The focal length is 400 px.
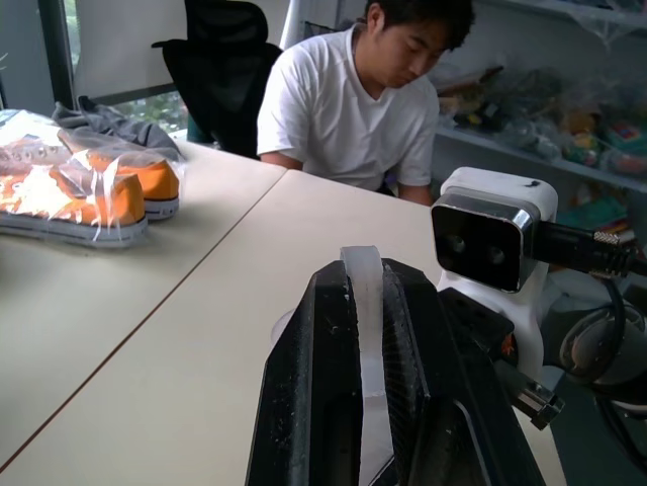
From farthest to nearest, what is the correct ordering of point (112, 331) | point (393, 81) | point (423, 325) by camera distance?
point (393, 81), point (112, 331), point (423, 325)

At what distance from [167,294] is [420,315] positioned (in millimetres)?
381

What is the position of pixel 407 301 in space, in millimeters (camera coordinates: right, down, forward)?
(16, 11, 75)

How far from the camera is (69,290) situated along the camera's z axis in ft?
1.26

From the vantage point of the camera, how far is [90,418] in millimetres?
285

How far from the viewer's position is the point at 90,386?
306 mm

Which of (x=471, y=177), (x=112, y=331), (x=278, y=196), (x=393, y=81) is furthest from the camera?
(x=393, y=81)

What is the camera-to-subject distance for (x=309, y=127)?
0.94m

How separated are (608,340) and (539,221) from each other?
0.15 m

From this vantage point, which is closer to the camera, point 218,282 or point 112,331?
point 112,331

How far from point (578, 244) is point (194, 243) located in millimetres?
423

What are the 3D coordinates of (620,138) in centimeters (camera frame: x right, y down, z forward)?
(108.6, -38.5, 142.9)

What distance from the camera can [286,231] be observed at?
558 mm

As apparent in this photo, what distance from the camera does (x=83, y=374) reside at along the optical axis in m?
0.31

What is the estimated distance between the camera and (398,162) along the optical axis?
3.582 feet

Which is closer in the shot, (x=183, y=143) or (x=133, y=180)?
(x=133, y=180)

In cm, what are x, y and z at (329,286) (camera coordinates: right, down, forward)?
(0.1, 0.8, 8.1)

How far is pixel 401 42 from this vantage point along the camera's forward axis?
2.640ft

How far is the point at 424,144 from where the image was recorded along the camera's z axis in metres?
1.05

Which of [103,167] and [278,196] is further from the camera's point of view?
[278,196]

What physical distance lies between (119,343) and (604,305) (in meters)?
0.37

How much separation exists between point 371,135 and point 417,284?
3.111 ft

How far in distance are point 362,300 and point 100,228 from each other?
412 mm
